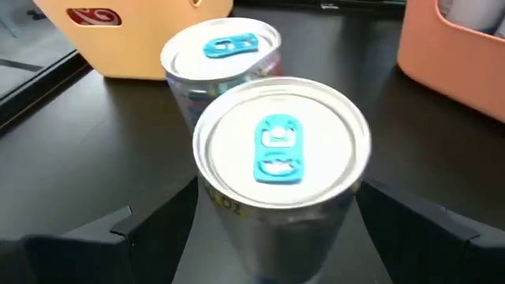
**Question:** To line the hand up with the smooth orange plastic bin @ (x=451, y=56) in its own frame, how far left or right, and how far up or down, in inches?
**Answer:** 6.7 inches right, then 2.1 inches up

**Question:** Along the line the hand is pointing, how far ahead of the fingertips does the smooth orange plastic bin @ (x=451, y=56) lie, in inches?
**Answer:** around 6.0 inches

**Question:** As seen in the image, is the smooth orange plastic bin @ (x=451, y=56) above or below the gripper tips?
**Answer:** above

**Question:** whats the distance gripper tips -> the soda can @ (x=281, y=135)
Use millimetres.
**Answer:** around 37 millimetres

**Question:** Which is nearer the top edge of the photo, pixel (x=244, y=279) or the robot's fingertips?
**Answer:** the robot's fingertips

